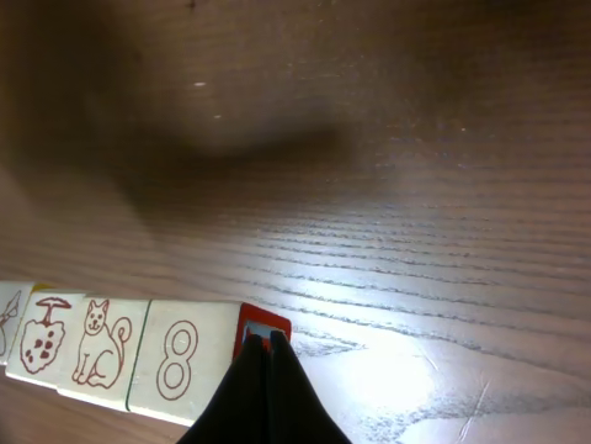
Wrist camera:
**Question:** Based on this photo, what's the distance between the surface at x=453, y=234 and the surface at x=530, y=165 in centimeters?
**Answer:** Roughly 3.7 cm.

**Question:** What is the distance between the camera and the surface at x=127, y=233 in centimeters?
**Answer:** The camera is 21.9 cm from the surface at x=127, y=233.

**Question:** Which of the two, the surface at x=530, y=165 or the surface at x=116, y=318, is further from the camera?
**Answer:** My answer is the surface at x=530, y=165.

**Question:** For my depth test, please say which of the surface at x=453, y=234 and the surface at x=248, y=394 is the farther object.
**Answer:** Looks like the surface at x=453, y=234.

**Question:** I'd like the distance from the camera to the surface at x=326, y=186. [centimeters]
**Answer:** I'd estimate 18.2 cm.

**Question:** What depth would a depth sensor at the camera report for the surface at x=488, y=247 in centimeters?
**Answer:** Roughly 16.9 cm from the viewpoint.

